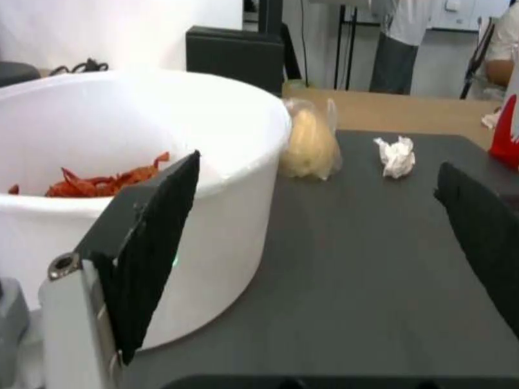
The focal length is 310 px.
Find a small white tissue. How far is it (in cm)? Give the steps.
Pixel: (398, 155)
Edges: (380, 159), (414, 154)
Size in pixels = sqrt((414 - 380)^2 + (159 - 154)^2) = 34 px
Actual size: about 4.3 cm
Distance from the camera = focal length * actual size / size in pixels = 310 * 4.3 / 34 = 39.2 cm
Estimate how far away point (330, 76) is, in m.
3.043
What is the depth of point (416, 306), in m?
0.239
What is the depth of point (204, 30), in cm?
63.9
